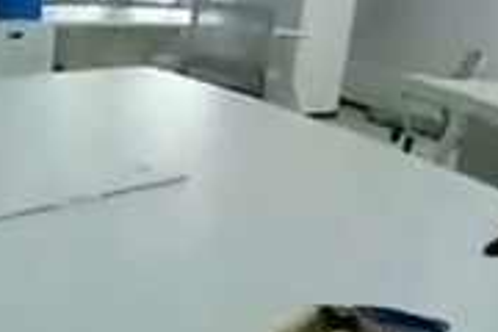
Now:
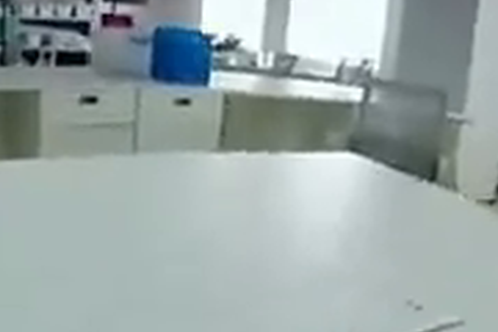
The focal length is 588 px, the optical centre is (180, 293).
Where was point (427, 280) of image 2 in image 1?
[165, 154]
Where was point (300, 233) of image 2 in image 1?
[67, 130]
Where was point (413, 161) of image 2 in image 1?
[240, 78]
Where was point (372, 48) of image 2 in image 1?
out of view
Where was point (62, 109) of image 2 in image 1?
out of view
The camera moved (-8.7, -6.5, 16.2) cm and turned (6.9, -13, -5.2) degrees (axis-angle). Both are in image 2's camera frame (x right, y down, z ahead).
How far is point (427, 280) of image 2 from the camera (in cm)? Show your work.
In image 1: (165, 154)
Lens distortion: too large to triangulate
Depth by eye ≈ 53.4 cm
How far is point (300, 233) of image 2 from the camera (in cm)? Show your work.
In image 1: (67, 130)
Lens distortion: too large to triangulate
Depth by eye ≈ 62.1 cm
